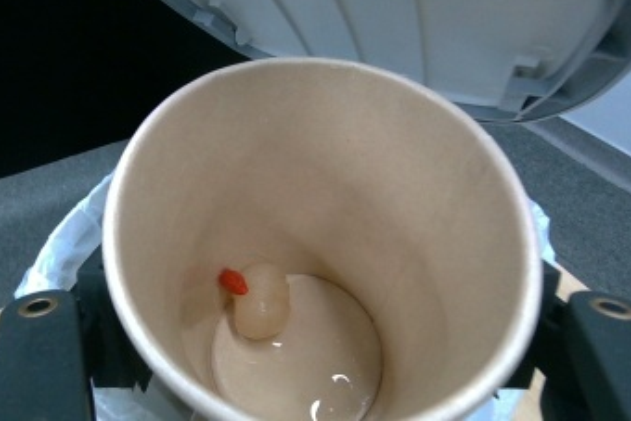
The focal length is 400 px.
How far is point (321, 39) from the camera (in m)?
0.200
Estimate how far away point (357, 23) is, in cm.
17.3
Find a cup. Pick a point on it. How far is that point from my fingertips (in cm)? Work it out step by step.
Where the fingertips would meet: pixel (294, 229), depth ≈ 11.2 cm
Cup: pixel (316, 190), depth ≈ 13.8 cm
Ahead = object depth - fingertip depth = 13.8 - 11.2 = 2.6 cm
Right of the fingertips ≈ 1.0 cm
Down from the fingertips ≈ -1.1 cm
Distance = √(ahead² + right² + down²) = √(2.6² + 1.0² + (-1.1)²) = 3.0 cm
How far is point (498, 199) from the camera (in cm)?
7.8
